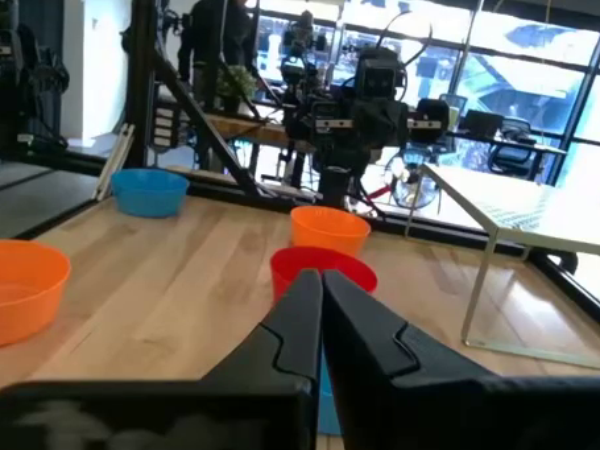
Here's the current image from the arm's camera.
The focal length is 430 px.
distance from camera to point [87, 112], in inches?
138.5 in
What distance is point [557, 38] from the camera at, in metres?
4.111 m
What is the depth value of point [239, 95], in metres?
1.935 m
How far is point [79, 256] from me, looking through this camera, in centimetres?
49.0 cm
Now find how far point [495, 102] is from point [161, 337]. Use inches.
183.3 in
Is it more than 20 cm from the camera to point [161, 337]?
Yes
